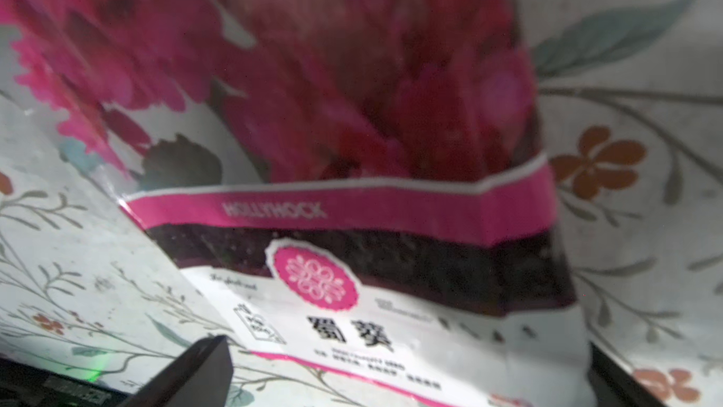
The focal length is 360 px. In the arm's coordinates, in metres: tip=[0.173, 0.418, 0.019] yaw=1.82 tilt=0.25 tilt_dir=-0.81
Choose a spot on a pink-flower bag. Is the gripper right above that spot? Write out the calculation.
Pink-flower bag: pixel (354, 168)
Going straight down, the gripper lands at: (407, 316)
Offset right in the picture ≈ -0.011 m
Offset up in the picture ≈ 0.052 m
Picture right, in the arm's axes = (cos(yaw), sin(yaw)) = (cos(1.82), sin(1.82)) = (-0.247, 0.969)
Picture up, in the arm's axes = (-sin(yaw), cos(yaw)) = (-0.969, -0.247)
Move = offset right × picture right + offset up × picture up = -0.011 × (-0.247, 0.969) + 0.052 × (-0.969, -0.247) = (-0.048, -0.024) m
New position = tip + move = (0.173, 0.418) + (-0.048, -0.024) = (0.125, 0.394) m
Distance to move = √((-0.048)² + (-0.024)²) = 0.054 m
Lined up (within 0.02 m)? 0.054 ≥ 0.02, so no
